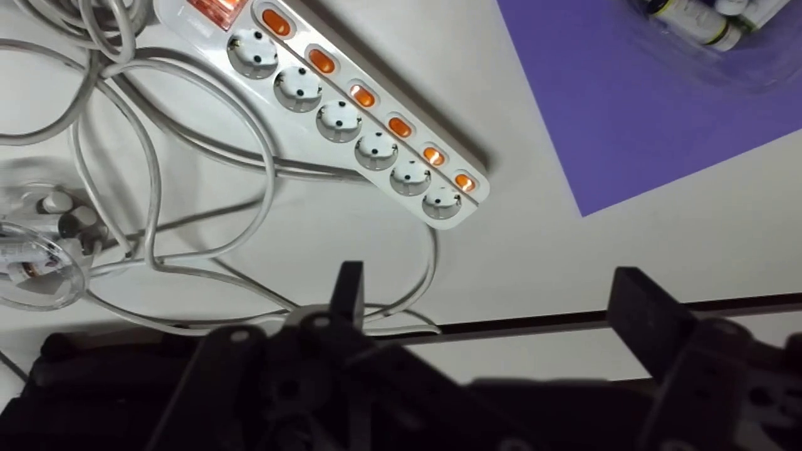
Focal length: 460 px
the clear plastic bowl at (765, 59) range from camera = 40.0 cm
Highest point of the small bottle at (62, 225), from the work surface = 3.7 cm
